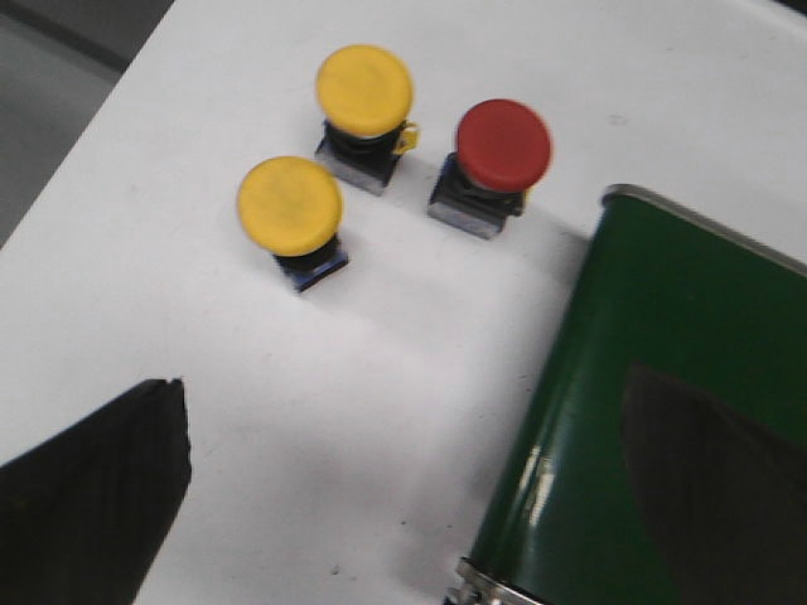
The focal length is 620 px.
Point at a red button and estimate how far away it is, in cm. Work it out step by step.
Pixel: (502, 138)
Edges: (457, 145), (550, 145)
Span in pixels = 550 − 457 = 93 px
Physical span ≈ 3.6 cm
Depth = focal length × physical span / span in pixels = 620 × 3.6 / 93 = 24.0 cm
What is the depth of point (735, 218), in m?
0.32
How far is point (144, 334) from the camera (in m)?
0.28
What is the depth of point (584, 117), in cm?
32.8
